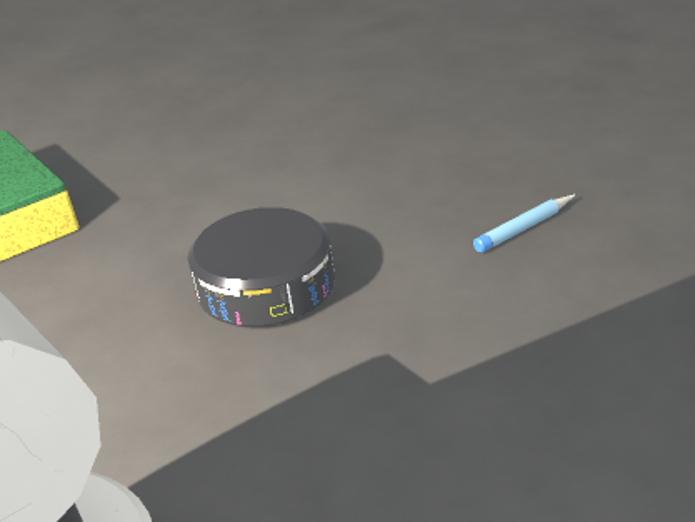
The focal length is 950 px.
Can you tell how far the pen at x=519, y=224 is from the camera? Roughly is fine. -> 61 centimetres
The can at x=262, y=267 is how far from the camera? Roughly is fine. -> 56 centimetres
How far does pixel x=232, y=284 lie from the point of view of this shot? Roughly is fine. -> 55 centimetres
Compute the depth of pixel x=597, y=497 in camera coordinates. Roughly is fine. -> 43 centimetres
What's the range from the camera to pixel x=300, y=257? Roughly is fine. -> 56 centimetres
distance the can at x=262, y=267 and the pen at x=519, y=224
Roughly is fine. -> 17 centimetres
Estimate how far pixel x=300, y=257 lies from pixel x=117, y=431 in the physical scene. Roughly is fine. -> 14 centimetres
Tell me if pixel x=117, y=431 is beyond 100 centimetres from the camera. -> no
